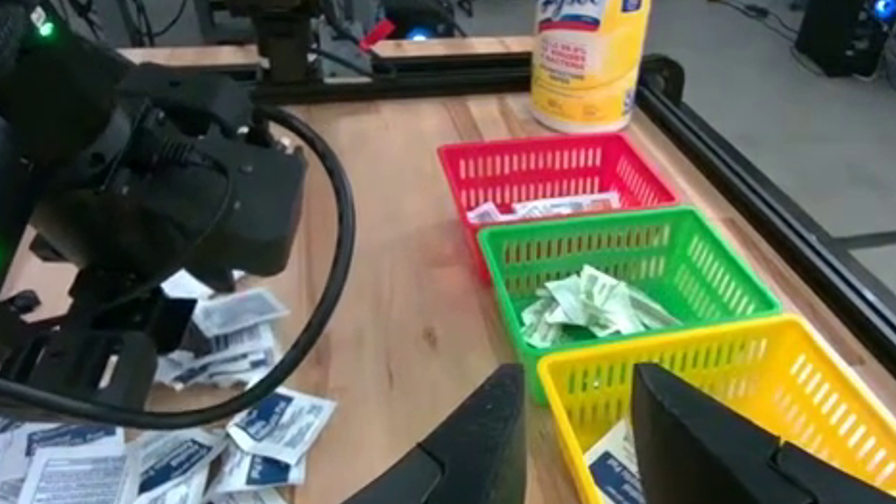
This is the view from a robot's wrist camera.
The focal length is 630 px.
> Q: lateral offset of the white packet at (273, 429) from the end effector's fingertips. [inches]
Left: 5.8 inches
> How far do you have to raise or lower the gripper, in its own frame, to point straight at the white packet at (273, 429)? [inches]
Down: 5.0 inches
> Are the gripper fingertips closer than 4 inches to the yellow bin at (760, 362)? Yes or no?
No
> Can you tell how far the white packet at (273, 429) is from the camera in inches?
12.8 inches
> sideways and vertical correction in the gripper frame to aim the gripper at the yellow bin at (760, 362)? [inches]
Right: 4.6 inches / down: 4.2 inches
